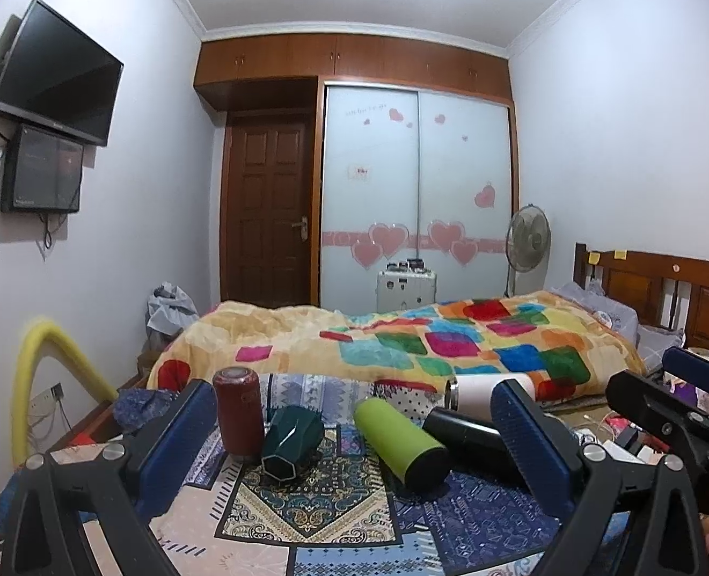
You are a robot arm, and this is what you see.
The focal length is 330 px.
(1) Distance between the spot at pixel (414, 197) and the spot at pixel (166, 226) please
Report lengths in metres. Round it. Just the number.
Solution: 1.7
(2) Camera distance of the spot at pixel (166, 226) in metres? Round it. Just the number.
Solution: 1.9
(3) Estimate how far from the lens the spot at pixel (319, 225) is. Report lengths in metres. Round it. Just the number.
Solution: 2.2
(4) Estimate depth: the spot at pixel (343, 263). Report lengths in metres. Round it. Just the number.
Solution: 2.3
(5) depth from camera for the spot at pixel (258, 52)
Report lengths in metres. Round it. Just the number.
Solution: 2.0
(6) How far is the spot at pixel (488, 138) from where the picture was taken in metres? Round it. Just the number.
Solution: 2.2
